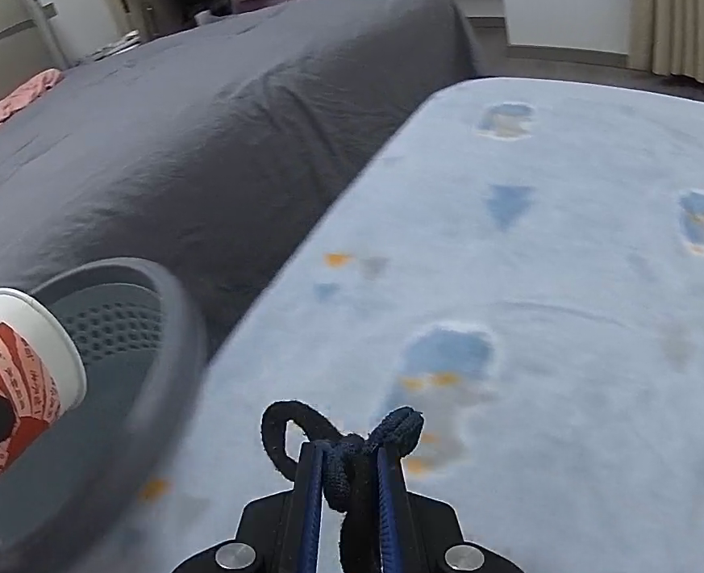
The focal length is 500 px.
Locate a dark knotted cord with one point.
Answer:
(343, 444)

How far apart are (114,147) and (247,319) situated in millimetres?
432

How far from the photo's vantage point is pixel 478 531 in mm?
170

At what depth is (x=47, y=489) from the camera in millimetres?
375

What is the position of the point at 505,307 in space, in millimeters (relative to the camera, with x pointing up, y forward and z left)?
(-10, 256, -82)

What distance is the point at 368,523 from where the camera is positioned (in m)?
0.105

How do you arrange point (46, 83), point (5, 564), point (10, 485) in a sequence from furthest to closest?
point (46, 83), point (10, 485), point (5, 564)

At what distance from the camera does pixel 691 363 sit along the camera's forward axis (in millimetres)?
201

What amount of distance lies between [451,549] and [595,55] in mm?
2137

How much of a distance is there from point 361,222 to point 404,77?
0.698 meters

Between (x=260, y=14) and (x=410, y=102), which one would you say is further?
(x=260, y=14)

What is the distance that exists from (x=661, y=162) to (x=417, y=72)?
724 millimetres

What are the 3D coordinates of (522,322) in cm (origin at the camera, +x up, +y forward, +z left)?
(-1.7, 24.5, -8.8)

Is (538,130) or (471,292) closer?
(471,292)

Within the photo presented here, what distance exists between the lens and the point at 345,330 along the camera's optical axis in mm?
268

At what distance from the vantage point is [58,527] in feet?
0.601

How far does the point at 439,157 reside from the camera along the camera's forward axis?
1.286 feet

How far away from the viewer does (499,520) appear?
0.171 metres
